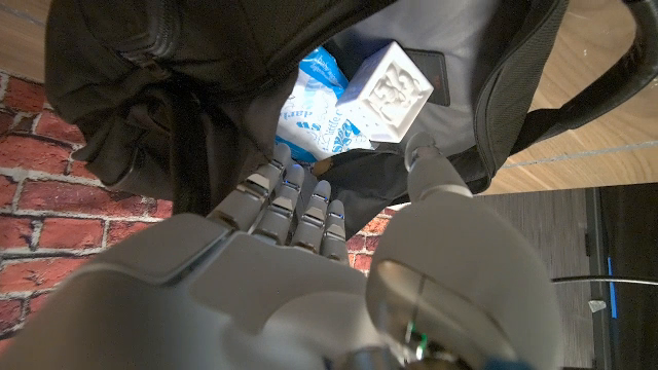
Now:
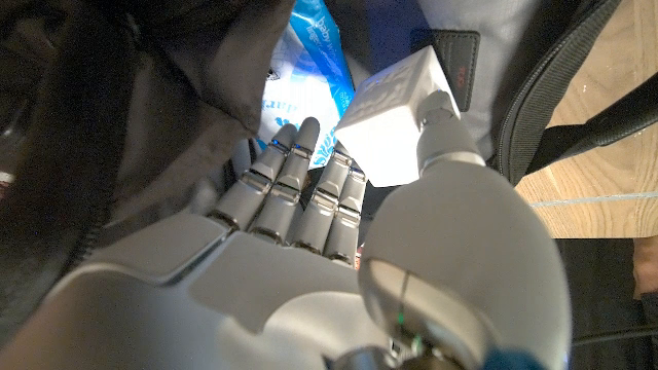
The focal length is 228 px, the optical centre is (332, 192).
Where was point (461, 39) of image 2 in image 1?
[430, 57]
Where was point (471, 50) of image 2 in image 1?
[440, 64]
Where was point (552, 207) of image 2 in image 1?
[581, 159]
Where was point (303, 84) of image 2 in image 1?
[314, 96]
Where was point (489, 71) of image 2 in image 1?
[459, 77]
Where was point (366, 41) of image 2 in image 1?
[359, 60]
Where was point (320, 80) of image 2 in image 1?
[327, 91]
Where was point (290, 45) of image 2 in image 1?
[299, 76]
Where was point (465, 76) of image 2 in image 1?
[440, 81]
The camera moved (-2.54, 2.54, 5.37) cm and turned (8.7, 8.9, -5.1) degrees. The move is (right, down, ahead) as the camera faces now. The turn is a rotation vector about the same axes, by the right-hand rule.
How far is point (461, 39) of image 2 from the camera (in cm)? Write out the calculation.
Same point in image 1: (430, 57)
Lens distortion: small, but non-square pixels can throw off triangulation
Depth by eye ≈ 13.6 cm
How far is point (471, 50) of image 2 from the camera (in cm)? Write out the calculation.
Same point in image 1: (440, 64)
Lens distortion: small, but non-square pixels can throw off triangulation
Depth by eye ≈ 13.8 cm
